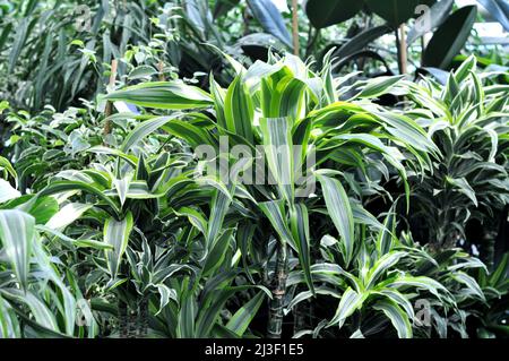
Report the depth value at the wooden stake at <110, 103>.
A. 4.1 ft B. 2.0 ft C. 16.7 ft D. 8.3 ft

D

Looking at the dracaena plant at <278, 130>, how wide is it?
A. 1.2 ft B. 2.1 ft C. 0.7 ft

B

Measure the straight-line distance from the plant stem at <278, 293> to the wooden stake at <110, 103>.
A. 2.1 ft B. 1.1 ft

A

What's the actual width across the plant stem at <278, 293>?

0.1 ft.

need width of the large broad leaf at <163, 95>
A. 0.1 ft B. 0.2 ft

B

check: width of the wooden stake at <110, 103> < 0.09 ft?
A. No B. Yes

B

